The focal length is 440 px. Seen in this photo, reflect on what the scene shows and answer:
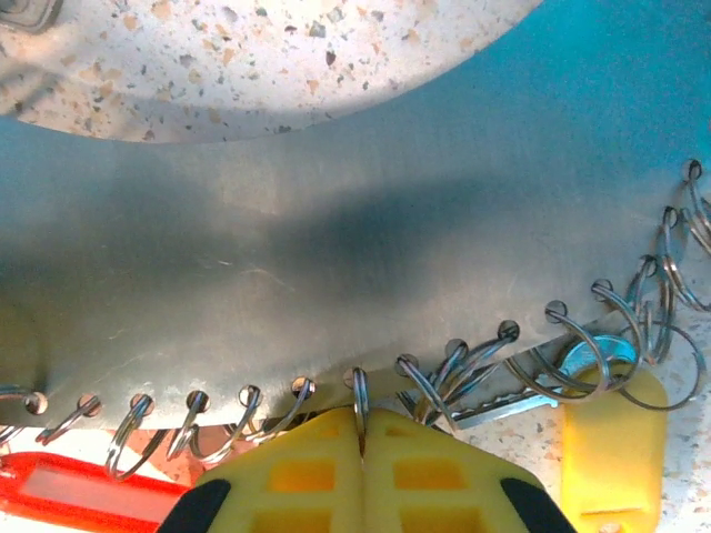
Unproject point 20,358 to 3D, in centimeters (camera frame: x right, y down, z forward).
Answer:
(-6.3, 1.6, 8.0)

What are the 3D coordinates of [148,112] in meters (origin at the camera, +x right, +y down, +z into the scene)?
(-0.043, -0.032, 0.088)

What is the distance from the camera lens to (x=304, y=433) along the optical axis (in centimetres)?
7.9

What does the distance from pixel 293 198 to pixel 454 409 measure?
0.059m

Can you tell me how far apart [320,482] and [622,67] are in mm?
93

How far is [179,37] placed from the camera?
85 mm

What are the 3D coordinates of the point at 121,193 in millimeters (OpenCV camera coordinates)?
(-45, -15, 83)

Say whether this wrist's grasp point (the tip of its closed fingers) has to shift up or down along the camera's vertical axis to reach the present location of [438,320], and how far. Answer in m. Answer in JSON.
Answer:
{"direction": "up", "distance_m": 0.025}

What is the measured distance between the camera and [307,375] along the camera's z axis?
0.086 meters

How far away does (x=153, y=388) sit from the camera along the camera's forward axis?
85 mm

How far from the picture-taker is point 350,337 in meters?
0.086

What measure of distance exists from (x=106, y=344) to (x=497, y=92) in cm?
9.0

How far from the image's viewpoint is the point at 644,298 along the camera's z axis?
89 millimetres

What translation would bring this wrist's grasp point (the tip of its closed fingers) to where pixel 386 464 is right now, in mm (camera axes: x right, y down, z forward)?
(3, -4, -25)

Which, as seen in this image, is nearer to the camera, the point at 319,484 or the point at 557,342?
the point at 319,484

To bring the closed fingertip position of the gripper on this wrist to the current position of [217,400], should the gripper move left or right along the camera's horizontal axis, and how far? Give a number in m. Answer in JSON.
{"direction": "left", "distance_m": 0.029}

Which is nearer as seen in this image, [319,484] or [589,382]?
[319,484]

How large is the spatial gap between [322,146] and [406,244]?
0.025 metres

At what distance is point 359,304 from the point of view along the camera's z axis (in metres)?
0.085

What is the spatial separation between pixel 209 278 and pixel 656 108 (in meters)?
0.092

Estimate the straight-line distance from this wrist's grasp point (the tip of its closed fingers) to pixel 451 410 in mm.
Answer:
21

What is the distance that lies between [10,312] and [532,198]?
101mm

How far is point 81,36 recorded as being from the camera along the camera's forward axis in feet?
0.282

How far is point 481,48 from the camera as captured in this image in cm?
8.4
